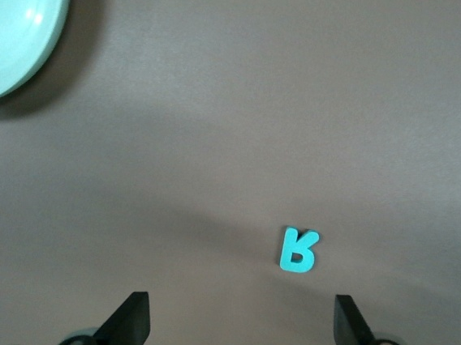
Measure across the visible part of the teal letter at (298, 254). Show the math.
True size ≈ 2.9 cm
Edge pixels: (295, 271), (302, 235)
Size in pixels = √((302 − 295)² + (271 − 235)²) = 37 px
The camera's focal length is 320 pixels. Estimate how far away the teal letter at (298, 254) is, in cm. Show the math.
Depth = focal length × true size ÷ size in pixels = 320 × 2.9 ÷ 37 = 25.1 cm
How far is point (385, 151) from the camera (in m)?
0.231
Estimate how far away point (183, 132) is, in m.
0.240
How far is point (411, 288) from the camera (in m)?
0.245
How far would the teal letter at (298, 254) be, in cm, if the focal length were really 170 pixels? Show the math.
Depth = focal length × true size ÷ size in pixels = 170 × 2.9 ÷ 37 = 13.3 cm
